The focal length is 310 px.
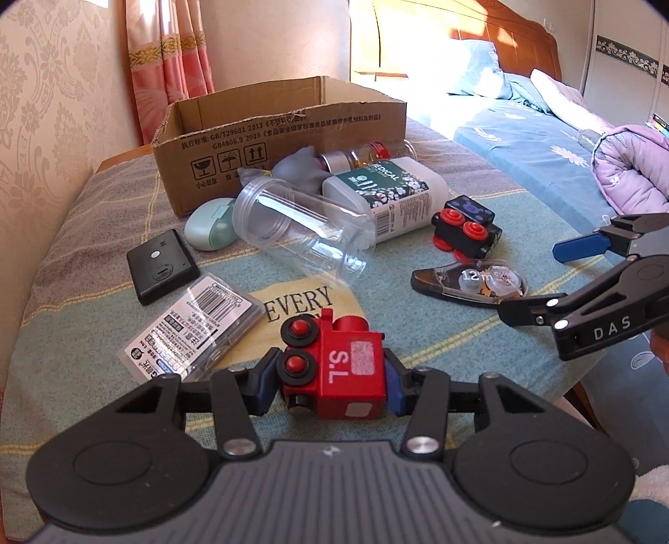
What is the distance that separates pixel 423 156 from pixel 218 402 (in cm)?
37.4

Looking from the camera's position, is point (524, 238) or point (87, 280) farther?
point (524, 238)

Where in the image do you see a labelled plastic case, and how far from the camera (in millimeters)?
(192, 330), 170 millimeters

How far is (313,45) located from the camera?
1.202 metres

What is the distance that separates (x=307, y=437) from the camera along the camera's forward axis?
137mm

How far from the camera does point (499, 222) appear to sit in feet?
0.863

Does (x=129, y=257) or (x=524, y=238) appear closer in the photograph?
(x=129, y=257)

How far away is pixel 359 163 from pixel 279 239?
11.6 cm

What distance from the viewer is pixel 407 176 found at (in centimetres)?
23.0

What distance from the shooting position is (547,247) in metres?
0.240

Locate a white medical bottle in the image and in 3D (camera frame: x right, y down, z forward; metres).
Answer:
[389,196], at (0.041, -0.060, 0.212)

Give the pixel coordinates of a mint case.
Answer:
(211, 224)

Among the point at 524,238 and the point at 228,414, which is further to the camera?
the point at 524,238

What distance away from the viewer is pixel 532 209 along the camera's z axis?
0.940 feet

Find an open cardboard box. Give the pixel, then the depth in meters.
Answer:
(277, 125), 0.247 meters

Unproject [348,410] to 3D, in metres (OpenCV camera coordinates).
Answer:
(0.007, 0.056, 0.127)

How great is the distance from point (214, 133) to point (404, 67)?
140.7 centimetres

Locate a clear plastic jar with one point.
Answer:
[300,234]

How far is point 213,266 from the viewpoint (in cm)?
22.4

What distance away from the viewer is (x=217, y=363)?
16.6 centimetres

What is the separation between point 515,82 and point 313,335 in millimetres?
1885

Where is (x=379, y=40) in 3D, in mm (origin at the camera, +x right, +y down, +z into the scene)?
(223, -1116, 1119)
